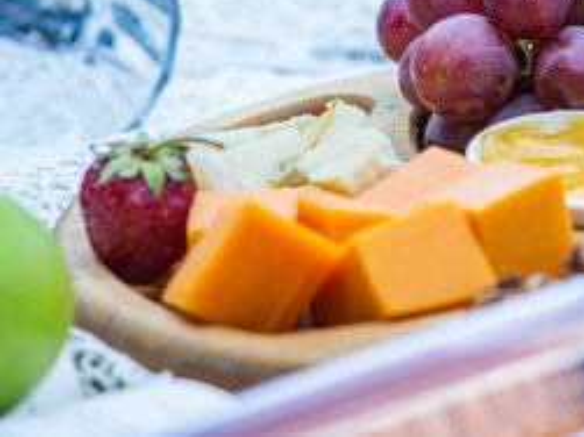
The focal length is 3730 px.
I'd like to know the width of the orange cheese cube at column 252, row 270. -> About 2.6 centimetres.
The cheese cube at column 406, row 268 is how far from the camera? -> I'd say 76.0 centimetres.
